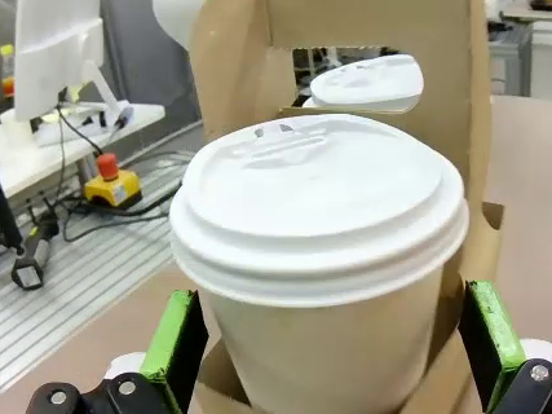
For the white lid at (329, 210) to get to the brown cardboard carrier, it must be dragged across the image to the right.
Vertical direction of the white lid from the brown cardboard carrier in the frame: down
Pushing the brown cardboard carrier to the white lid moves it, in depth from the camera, closer
